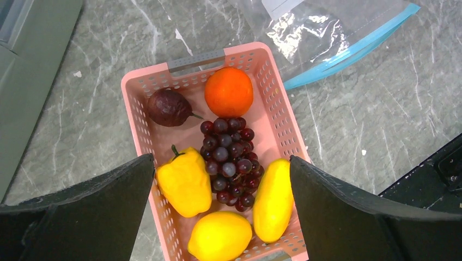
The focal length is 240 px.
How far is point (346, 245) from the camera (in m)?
0.08
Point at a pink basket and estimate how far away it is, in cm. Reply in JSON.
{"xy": [249, 57], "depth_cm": 34.8}
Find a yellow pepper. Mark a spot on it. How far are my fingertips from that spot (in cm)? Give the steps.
Where the fingertips would meet: pixel (220, 159), depth ≈ 14.9 cm
Yellow pepper: pixel (183, 178), depth ≈ 30.5 cm
Ahead = object depth - fingertip depth = 30.5 - 14.9 = 15.6 cm
Right of the fingertips ≈ -5.4 cm
Down from the fingertips ≈ 4.2 cm
Total distance = √(ahead² + right² + down²) = √(15.6² + (-5.4)² + 4.2²) = 17.0 cm
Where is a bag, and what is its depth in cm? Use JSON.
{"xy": [320, 33], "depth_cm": 38.0}
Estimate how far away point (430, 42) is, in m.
0.47
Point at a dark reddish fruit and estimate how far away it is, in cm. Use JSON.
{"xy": [207, 124], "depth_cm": 33.4}
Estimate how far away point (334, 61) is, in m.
0.36
